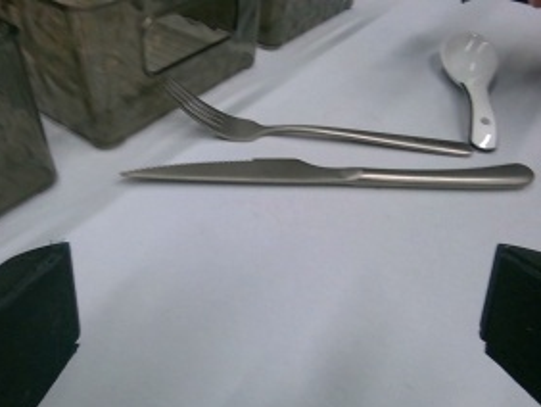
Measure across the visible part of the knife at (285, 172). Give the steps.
True size ≈ 22.5 cm
Opposite edges: (137, 170), (532, 177)
Size in the image = √((532 − 137)² + (177 − 170)²) = 395 px
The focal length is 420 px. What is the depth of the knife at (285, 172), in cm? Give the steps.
Distance from the camera = focal length × true size / size in the image = 420 × 22.5 / 395 = 23.9 cm
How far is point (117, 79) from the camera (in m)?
0.216
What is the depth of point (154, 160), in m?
0.236
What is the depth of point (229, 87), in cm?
29.4
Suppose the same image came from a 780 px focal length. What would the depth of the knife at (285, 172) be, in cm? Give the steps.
Distance from the camera = focal length × true size / size in the image = 780 × 22.5 / 395 = 44.4 cm
